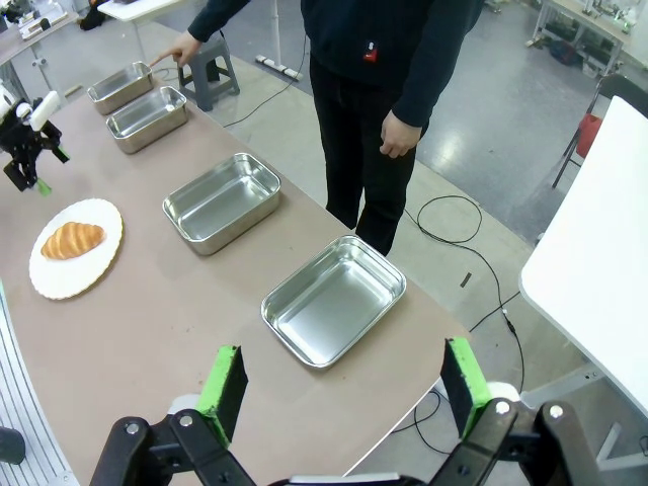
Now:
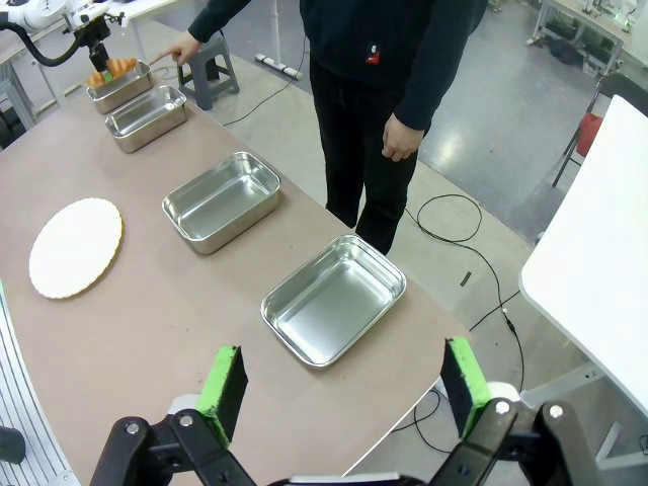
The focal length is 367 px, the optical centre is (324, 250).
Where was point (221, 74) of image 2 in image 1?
[221, 75]
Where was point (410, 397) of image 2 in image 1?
[410, 398]
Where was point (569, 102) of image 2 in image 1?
[569, 103]
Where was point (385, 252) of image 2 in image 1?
[385, 253]
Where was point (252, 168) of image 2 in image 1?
[252, 169]
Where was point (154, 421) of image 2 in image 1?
[154, 421]
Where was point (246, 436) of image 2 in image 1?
[246, 437]
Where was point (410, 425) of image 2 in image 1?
[410, 426]
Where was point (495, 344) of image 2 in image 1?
[495, 345]
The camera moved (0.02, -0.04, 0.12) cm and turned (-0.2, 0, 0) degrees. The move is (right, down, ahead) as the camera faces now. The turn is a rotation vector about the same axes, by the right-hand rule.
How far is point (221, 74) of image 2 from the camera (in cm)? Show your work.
In image 1: (221, 75)
Lens distortion: too large to triangulate
Depth by eye: about 237.5 cm
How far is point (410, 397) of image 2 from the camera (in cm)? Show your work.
In image 1: (410, 398)
Lens distortion: too large to triangulate
Depth by eye: about 46.1 cm
